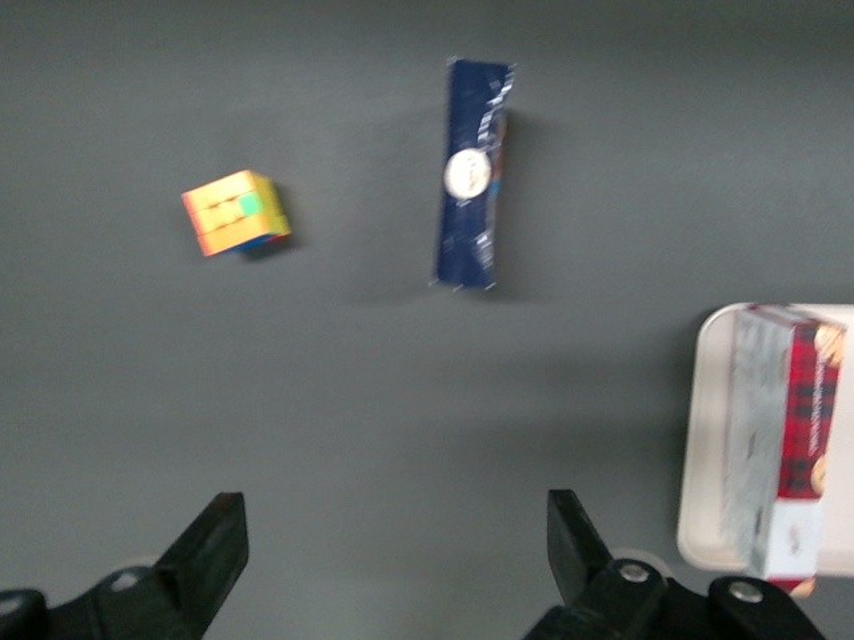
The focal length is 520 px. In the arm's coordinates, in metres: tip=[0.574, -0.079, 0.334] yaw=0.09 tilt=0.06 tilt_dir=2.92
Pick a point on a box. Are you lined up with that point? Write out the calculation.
Box: at (786, 440)
Going straight down, the gripper lands at: (437, 331)
Gap right in the picture ≈ 0.262 m
Gap up in the picture ≈ -0.067 m
Picture right, in the arm's axes = (cos(yaw), sin(yaw)) = (cos(0.09), sin(0.09)) = (0.996, 0.090)
Picture up, in the arm's axes = (-sin(yaw), cos(yaw)) = (-0.090, 0.996)
Move = gap right * picture right + gap up * picture up = 0.262 * (0.996, 0.090) + (-0.067) * (-0.090, 0.996) = (0.267, -0.043) m
Goal = tip + move = (0.574, -0.079) + (0.267, -0.043) = (0.841, -0.122) m
Distance to move = sqrt(0.267^2 + (-0.043)^2) = 0.270 m
Lined up (within 0.02 m)? 0.270 >= 0.02, so no
